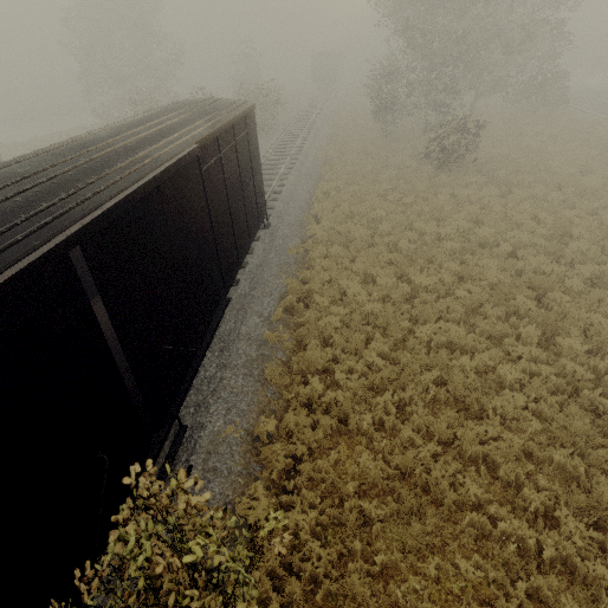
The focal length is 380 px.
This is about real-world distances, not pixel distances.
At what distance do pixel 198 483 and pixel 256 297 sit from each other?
29.4 ft

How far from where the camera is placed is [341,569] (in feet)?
19.2

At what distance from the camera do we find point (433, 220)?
15.5 m

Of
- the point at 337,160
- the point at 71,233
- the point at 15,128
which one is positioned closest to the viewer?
the point at 71,233

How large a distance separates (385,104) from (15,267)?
2694cm

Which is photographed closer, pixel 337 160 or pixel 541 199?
pixel 541 199

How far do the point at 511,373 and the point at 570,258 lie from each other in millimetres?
5970

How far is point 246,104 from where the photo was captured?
10714 mm

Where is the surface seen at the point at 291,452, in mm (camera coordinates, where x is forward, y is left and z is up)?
(7564, 256, -2833)

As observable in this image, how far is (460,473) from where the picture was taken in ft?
23.8

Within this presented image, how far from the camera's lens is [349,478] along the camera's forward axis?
715 cm

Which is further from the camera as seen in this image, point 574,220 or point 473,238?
point 574,220

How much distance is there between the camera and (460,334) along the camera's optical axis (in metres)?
9.77

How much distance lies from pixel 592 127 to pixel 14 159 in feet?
109

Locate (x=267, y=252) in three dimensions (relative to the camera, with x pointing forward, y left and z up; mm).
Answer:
(13516, 1320, 1899)

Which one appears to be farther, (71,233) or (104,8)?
(104,8)

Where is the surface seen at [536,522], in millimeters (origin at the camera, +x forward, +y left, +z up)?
(6611, -3744, -3493)

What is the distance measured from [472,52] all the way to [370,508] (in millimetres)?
26058

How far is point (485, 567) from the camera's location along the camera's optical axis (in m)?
6.03

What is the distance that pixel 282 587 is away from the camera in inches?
234

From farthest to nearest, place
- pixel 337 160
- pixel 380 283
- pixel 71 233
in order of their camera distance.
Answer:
pixel 337 160, pixel 380 283, pixel 71 233
